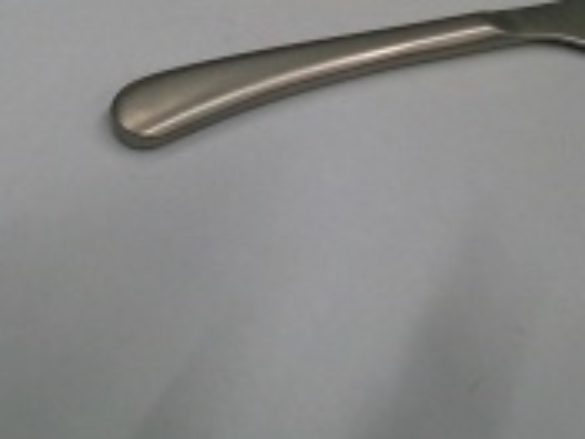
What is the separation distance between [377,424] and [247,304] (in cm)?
3.5

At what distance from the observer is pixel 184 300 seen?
14.9 cm

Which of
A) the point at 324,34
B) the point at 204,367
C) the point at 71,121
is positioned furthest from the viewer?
the point at 324,34

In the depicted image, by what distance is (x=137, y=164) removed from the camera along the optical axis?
16.6cm

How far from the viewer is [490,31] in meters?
0.202

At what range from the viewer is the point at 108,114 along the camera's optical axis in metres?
0.172

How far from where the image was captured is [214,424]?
0.137 m

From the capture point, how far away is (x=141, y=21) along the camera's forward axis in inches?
7.54

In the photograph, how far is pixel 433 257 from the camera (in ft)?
0.539

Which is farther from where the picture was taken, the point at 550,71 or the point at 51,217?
the point at 550,71

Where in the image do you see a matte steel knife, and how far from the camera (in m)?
(407, 51), 0.193 m

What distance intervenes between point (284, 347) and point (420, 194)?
5.2 cm

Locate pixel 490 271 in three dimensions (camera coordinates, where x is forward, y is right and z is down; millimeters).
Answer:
(165, 44, 11)

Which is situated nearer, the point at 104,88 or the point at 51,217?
the point at 51,217

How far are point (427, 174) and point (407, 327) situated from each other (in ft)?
0.137

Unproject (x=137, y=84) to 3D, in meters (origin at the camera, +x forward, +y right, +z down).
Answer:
(0.173, -0.038, -0.033)

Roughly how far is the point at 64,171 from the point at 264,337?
59mm

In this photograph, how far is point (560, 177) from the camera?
0.183 metres
